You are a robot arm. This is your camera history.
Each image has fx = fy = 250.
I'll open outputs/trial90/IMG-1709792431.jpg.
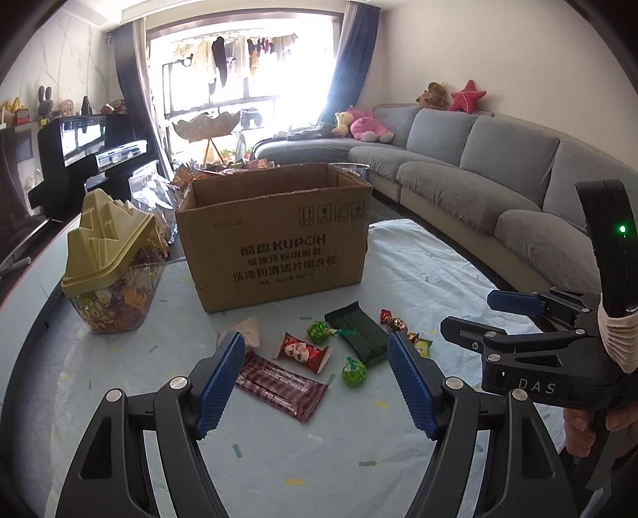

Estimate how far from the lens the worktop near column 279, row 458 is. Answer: 163 mm
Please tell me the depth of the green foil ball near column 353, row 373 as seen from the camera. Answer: 215 mm
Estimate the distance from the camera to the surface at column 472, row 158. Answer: 1266 mm
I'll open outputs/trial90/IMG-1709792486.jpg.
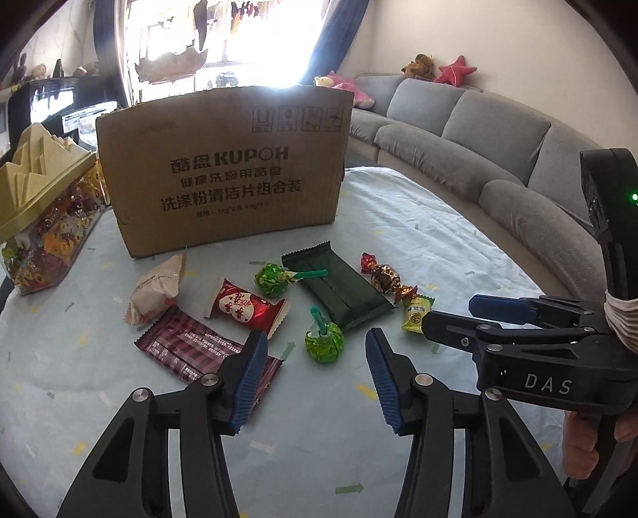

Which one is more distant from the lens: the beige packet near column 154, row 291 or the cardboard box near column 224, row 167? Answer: The cardboard box
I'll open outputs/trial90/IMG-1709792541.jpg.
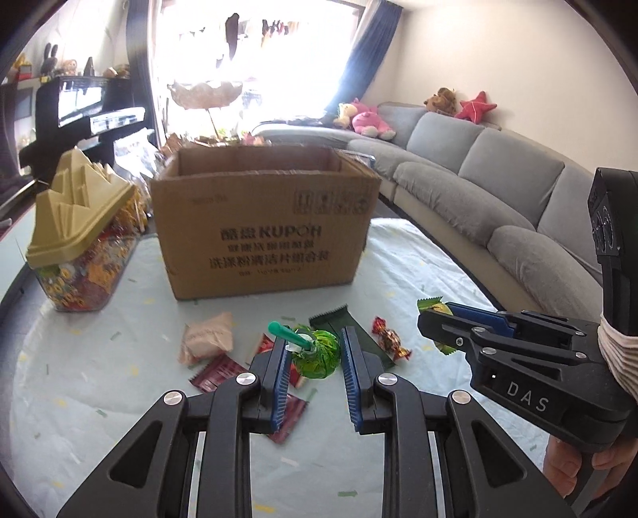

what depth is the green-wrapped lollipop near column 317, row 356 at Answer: 108 mm
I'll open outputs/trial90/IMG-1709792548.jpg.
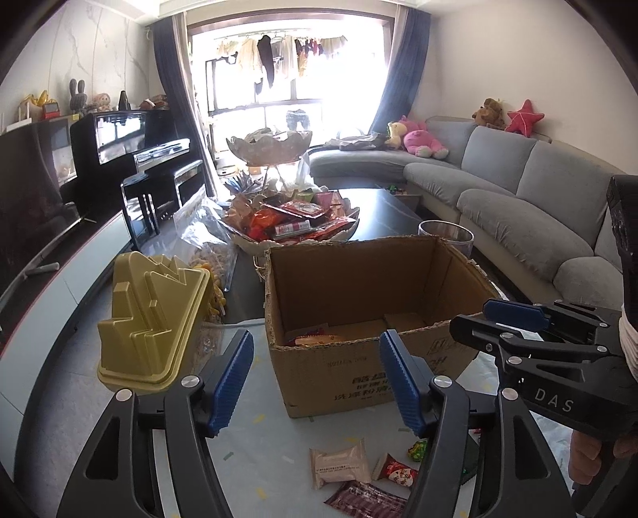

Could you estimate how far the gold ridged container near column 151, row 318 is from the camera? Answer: 212 mm
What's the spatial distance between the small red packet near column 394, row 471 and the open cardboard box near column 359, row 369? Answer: 128 mm
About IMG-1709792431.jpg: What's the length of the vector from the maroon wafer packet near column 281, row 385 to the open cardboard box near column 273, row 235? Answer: 160 mm
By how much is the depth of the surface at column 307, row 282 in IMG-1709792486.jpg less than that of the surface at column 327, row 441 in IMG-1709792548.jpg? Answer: 39 mm
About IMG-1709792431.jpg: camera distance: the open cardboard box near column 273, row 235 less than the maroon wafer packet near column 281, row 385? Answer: No
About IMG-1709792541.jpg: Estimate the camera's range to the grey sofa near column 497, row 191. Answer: 1132 mm
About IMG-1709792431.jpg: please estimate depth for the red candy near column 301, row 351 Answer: 242 mm
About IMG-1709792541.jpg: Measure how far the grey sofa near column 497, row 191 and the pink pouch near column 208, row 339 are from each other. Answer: 1620 mm
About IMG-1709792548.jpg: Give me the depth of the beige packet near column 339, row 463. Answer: 182 mm
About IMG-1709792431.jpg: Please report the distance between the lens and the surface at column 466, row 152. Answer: 1312 mm
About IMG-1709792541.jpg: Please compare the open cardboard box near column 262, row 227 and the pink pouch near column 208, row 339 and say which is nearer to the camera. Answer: The pink pouch
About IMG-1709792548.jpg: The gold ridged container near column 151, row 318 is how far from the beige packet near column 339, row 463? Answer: 240 mm
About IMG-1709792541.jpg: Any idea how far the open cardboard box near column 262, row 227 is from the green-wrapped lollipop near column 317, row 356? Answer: 156 mm
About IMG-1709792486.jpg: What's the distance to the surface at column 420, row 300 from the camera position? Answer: 179 mm
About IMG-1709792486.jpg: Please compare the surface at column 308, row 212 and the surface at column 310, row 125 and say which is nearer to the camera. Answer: The surface at column 310, row 125
